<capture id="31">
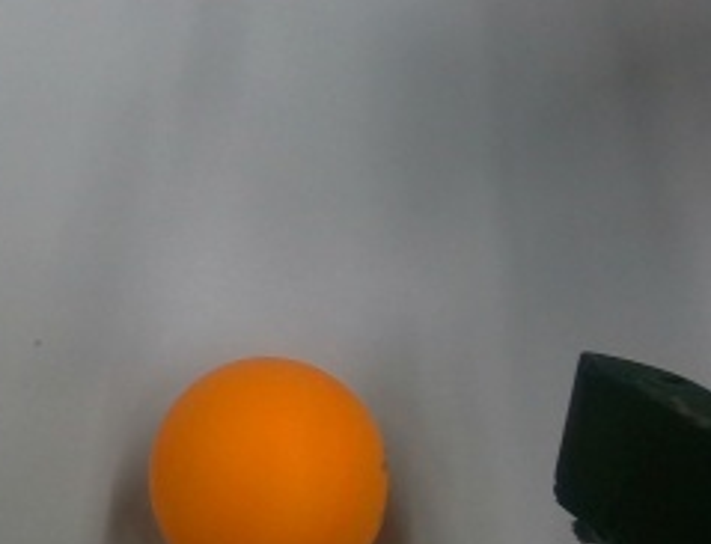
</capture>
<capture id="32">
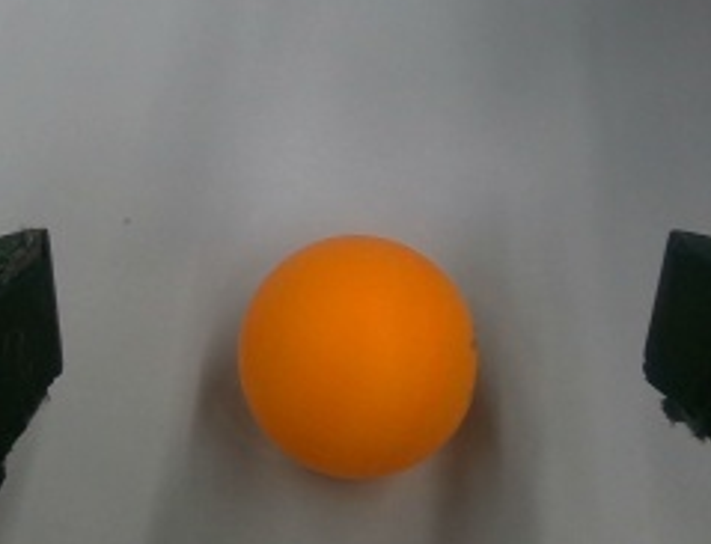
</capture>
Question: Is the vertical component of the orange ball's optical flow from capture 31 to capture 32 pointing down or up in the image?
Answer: up

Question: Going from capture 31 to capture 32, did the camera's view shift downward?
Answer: yes

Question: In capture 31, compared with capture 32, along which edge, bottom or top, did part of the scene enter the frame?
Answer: top

